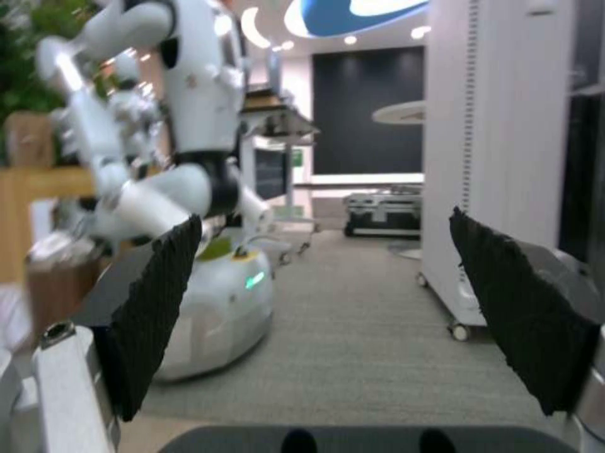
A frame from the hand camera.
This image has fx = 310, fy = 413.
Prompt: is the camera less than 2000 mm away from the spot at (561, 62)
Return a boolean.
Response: True

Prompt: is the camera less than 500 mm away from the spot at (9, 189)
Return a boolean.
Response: False

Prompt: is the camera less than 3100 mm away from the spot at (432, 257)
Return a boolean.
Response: True

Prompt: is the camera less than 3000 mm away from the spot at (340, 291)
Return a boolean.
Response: True

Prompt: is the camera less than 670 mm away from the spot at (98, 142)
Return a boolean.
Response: False

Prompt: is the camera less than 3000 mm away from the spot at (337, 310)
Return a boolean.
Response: True

